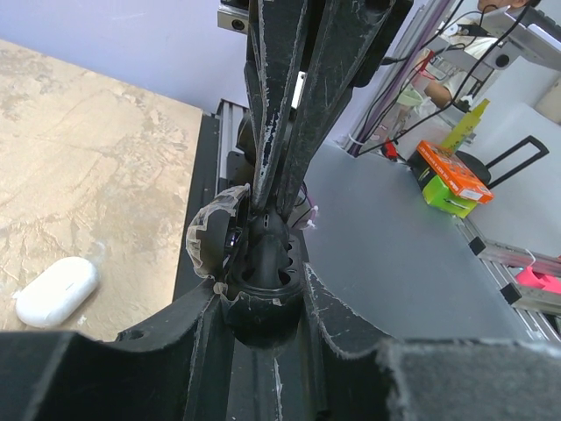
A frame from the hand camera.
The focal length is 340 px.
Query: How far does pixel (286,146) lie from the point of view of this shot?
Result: Around 12.3cm.
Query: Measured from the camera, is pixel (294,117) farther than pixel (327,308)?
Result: Yes.
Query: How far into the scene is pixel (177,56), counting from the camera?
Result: Around 62.4cm.
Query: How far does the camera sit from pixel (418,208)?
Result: Around 70.8cm.
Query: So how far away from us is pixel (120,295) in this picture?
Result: Around 31.4cm.
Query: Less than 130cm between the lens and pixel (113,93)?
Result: Yes.
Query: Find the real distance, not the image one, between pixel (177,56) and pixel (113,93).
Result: Around 14.0cm.
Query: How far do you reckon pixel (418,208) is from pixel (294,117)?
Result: Around 64.8cm.
